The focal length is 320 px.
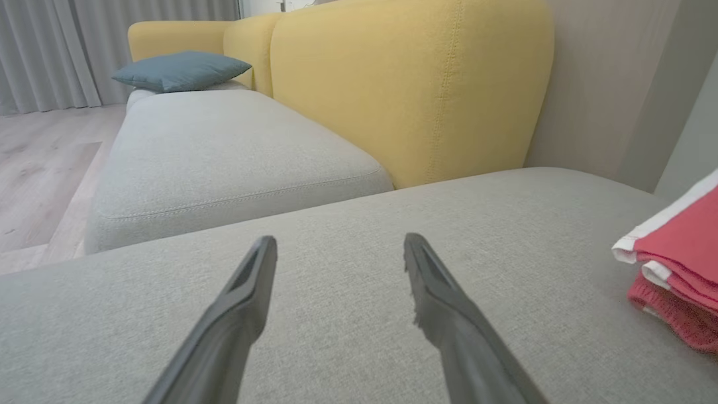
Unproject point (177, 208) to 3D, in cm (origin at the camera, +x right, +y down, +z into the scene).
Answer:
(-28.7, 1.0, 49.2)

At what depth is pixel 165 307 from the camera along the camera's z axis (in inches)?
9.54

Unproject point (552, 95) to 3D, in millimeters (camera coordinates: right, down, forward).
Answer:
(418, -232, 730)

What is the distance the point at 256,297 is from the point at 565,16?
853mm

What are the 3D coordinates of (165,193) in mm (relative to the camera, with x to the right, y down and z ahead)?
(-314, -14, 504)

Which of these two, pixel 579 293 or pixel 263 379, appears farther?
pixel 579 293

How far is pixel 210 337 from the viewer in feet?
0.210

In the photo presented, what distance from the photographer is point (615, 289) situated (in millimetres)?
289

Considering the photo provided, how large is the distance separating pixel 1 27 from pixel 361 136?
11.475 feet

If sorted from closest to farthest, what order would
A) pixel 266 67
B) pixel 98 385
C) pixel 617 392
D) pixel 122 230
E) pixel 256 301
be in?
pixel 256 301
pixel 98 385
pixel 617 392
pixel 122 230
pixel 266 67

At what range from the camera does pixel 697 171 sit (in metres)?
0.717

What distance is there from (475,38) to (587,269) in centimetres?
43.8

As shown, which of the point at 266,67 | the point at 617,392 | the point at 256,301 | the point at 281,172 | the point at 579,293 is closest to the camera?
the point at 256,301

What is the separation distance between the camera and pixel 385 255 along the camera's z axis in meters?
0.312

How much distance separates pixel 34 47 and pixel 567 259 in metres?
3.894

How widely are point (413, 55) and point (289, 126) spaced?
37.2cm

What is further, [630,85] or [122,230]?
[630,85]

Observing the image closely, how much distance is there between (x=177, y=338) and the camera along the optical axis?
21.5 centimetres

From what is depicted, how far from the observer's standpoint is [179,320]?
0.757ft

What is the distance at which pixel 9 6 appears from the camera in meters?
2.304

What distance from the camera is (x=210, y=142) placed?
67.3cm

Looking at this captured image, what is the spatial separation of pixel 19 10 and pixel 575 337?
3951 millimetres

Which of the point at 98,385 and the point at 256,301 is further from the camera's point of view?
the point at 98,385
